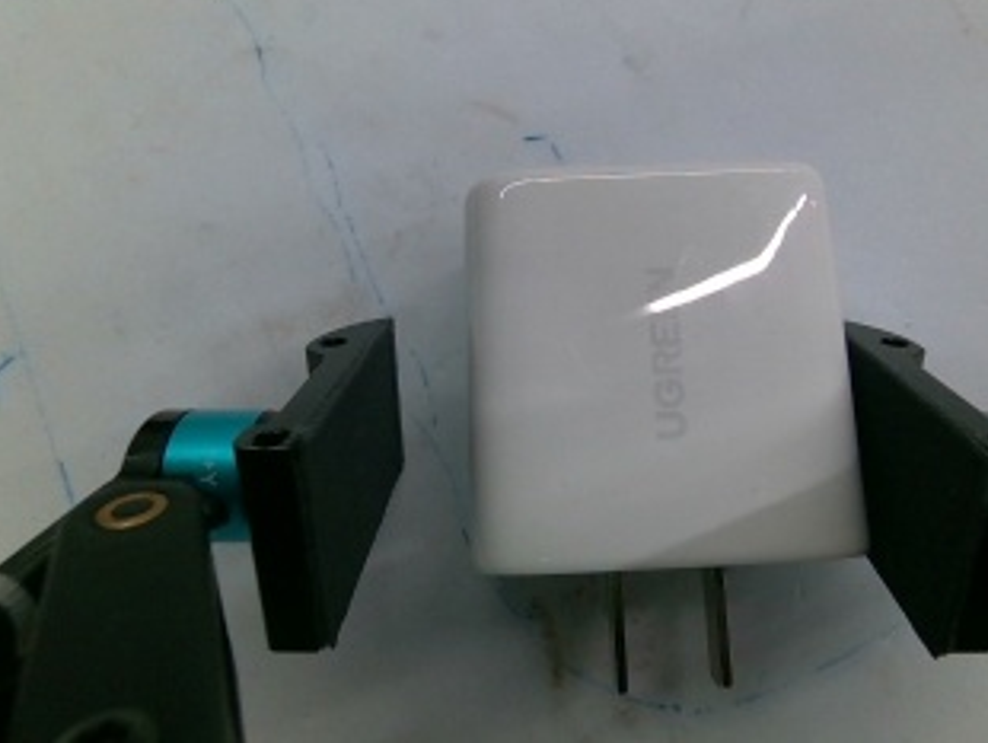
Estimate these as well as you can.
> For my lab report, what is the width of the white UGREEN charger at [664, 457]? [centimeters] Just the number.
4.1
